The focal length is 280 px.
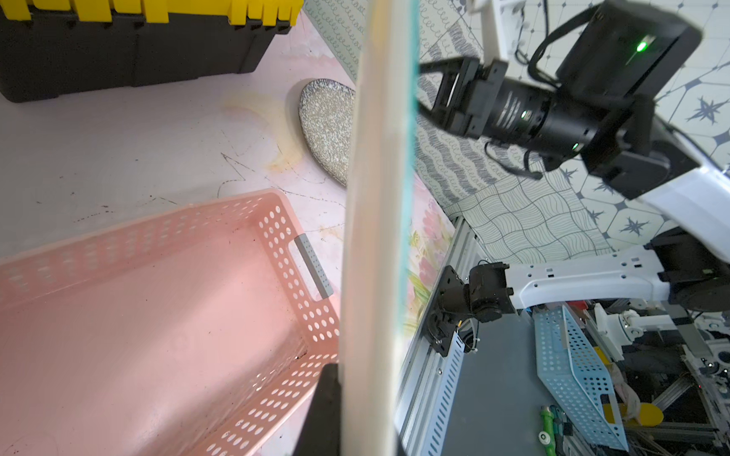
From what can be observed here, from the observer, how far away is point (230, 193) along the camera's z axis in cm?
38.3

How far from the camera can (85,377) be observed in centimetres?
23.7

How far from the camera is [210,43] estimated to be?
0.36 m

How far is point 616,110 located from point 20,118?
57.8 centimetres

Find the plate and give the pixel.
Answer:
(378, 191)

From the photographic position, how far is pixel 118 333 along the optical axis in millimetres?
260

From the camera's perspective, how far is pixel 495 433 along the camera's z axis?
0.57 meters

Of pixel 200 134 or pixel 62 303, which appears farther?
pixel 200 134

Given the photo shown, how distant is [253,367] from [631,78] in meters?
0.45

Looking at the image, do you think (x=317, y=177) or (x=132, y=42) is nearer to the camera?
(x=132, y=42)

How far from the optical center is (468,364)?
59.6 cm

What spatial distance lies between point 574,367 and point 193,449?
1005 millimetres

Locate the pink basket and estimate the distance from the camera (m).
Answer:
[123,322], 0.264 m

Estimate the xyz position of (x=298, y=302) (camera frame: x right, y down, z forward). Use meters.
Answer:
(-0.090, 0.092, 0.376)

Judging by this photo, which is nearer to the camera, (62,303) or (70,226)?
(62,303)

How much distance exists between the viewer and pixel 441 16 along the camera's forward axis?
0.63 m

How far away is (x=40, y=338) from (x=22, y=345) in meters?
0.01

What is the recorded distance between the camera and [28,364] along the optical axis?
0.715 ft

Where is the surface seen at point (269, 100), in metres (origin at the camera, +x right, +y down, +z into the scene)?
(-0.172, -0.214, 0.490)
